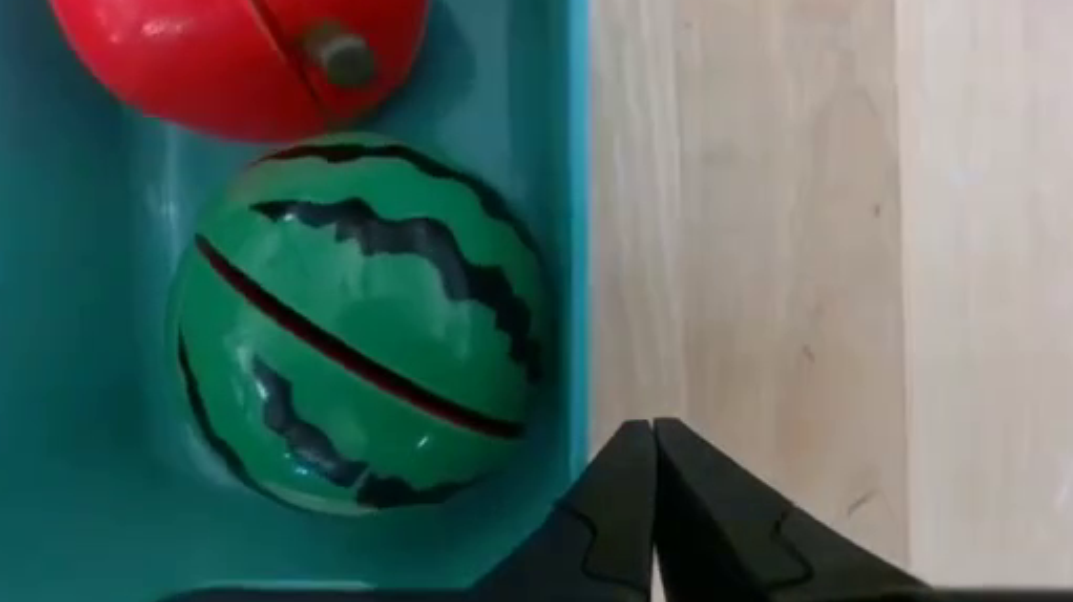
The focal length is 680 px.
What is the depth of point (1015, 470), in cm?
14.7
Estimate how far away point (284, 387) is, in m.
0.10
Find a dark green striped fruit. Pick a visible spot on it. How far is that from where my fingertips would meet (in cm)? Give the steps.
Where the fingertips would meet: at (648, 445), depth ≈ 10.9 cm
Dark green striped fruit: at (362, 317), depth ≈ 10.3 cm
Ahead = object depth - fingertip depth = 10.3 - 10.9 = -0.6 cm
Right of the fingertips ≈ -4.4 cm
Down from the fingertips ≈ -2.0 cm
Distance = sqrt(ahead^2 + right^2 + down^2) = sqrt((-0.6)^2 + (-4.4)^2 + (-2.0)^2) = 4.9 cm
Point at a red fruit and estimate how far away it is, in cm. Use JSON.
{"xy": [255, 43], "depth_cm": 9.8}
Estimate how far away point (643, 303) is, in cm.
14.7
